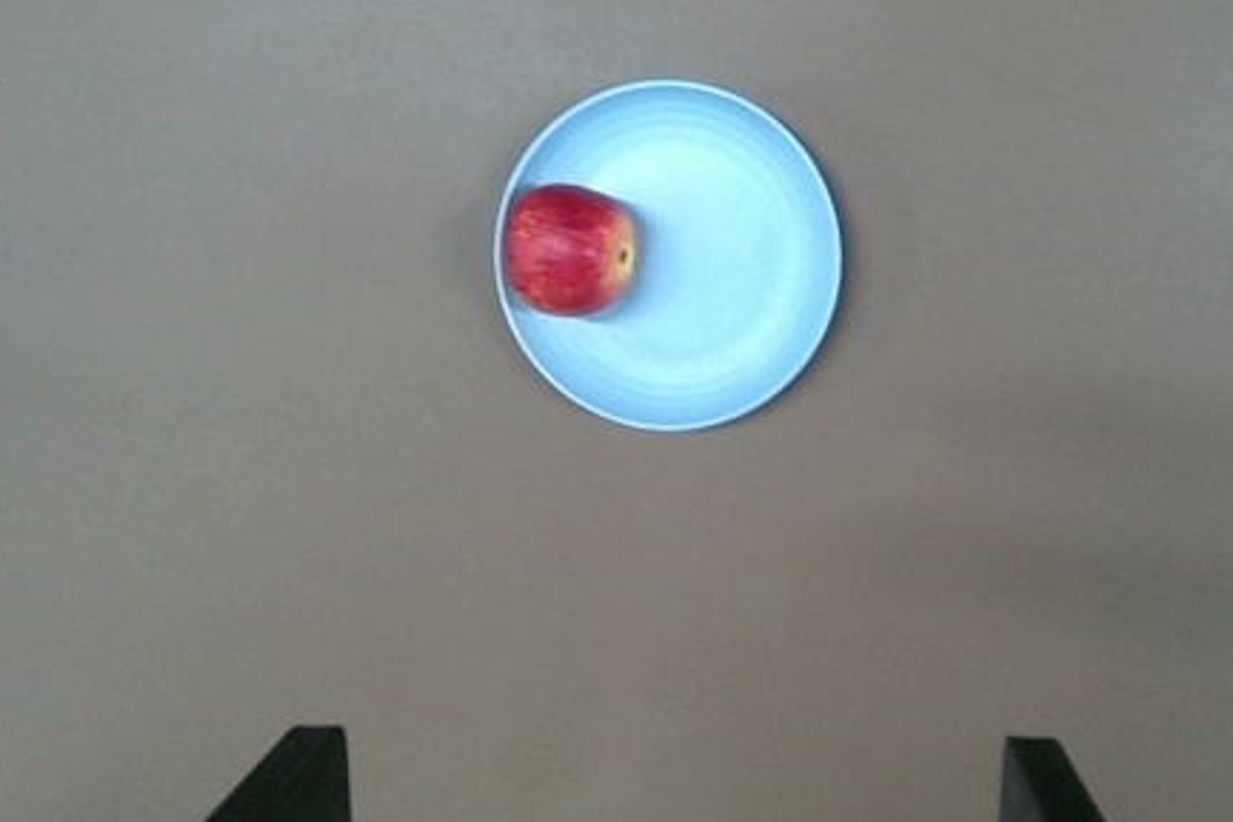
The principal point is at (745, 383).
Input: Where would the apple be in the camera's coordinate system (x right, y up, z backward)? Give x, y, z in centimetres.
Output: -9.1, 7.0, -58.5
